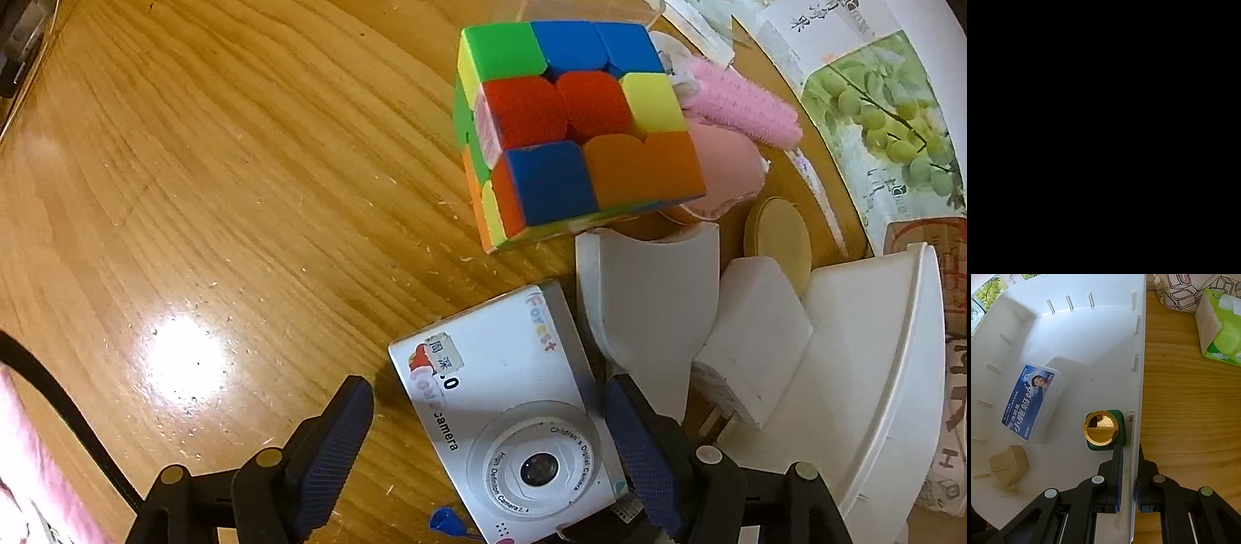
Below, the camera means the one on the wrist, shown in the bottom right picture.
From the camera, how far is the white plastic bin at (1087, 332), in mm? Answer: 203 mm.
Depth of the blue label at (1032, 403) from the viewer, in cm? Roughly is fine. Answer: 15 cm.
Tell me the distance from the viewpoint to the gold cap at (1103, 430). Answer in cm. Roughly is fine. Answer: 14 cm.
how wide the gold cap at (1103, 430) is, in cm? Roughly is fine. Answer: 3 cm.
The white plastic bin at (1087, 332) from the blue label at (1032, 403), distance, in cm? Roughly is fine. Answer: 13 cm.
